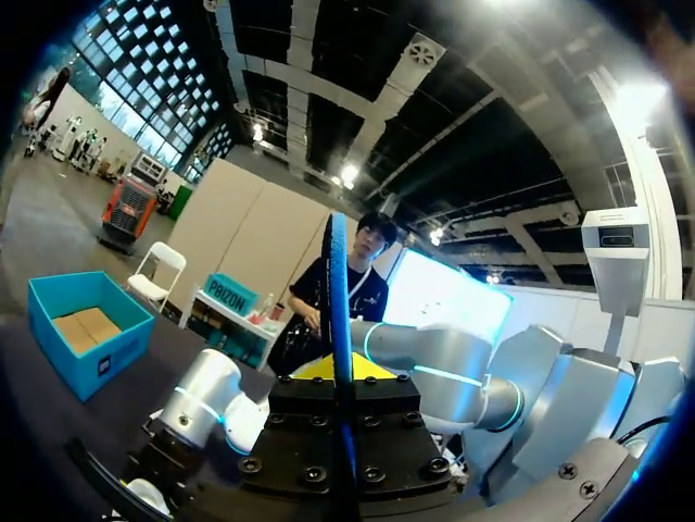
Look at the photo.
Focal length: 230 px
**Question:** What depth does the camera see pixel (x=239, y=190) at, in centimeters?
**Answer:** 216.2 cm

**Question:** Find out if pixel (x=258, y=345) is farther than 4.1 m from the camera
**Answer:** nope

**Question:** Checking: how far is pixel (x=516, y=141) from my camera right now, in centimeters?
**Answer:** 253.2 cm

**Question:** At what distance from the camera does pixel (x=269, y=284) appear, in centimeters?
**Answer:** 213.8 cm

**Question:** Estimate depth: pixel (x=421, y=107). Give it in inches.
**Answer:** 120.8 in

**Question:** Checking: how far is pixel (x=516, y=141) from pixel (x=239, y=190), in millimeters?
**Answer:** 4091 mm

